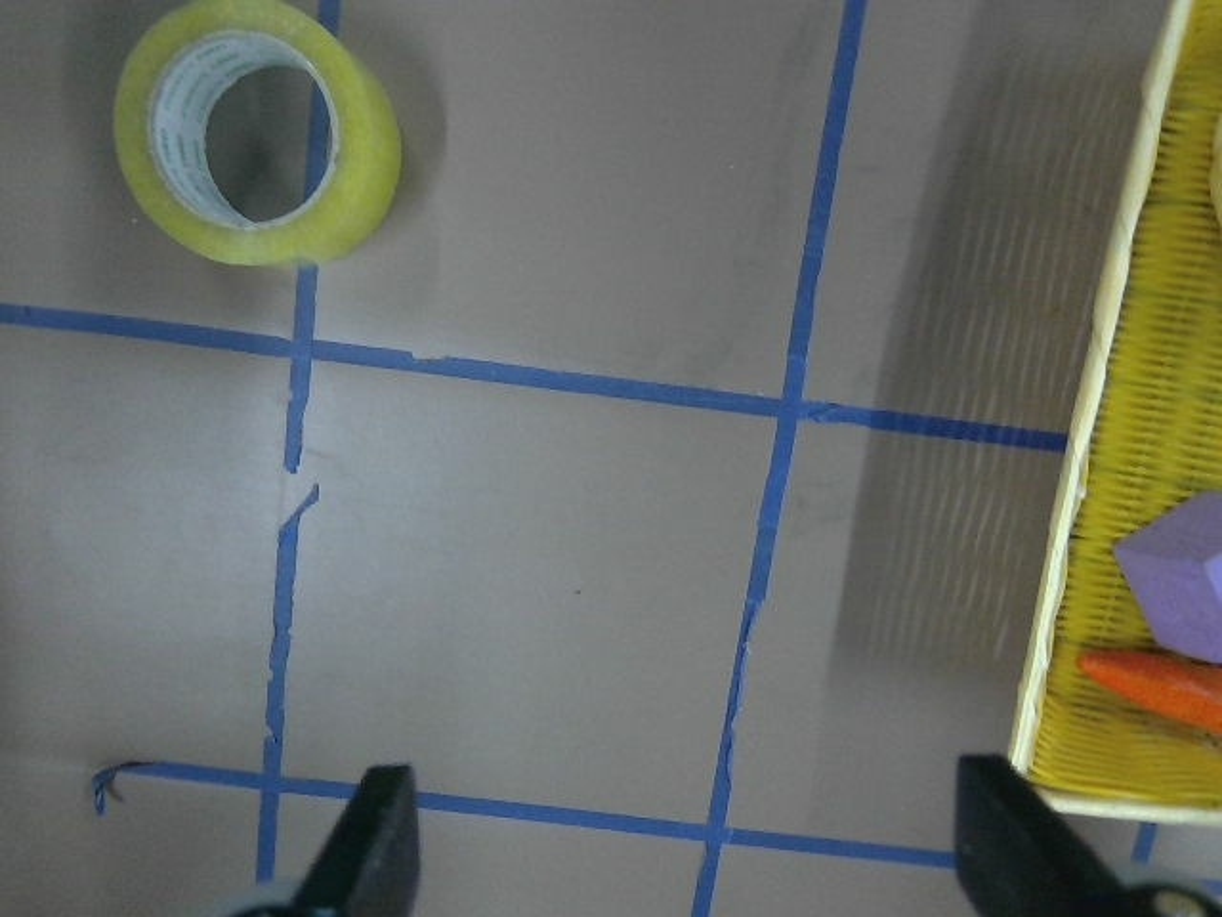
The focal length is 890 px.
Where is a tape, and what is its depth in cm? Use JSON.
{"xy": [210, 42], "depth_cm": 37.2}
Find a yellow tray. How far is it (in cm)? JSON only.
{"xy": [1100, 755], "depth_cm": 42.5}
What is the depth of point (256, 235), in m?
0.381
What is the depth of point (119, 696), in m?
0.472
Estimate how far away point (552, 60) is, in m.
0.413
